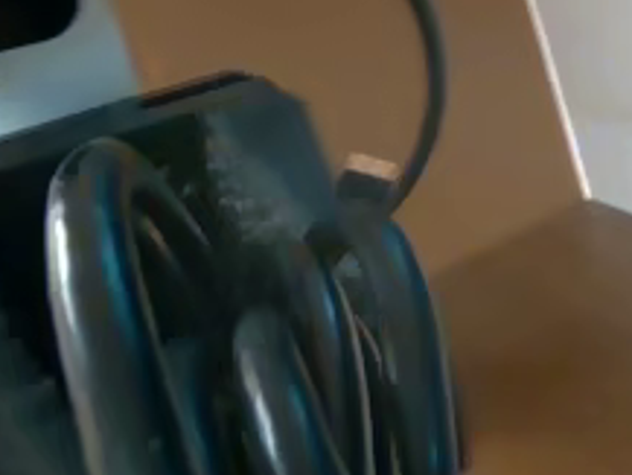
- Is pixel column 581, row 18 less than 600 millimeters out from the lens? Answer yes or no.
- no
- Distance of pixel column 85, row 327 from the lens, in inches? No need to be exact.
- around 3 inches
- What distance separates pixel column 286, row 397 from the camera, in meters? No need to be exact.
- around 0.07 meters
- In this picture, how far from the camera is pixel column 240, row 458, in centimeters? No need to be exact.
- around 7 centimeters
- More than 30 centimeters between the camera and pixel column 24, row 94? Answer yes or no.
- no
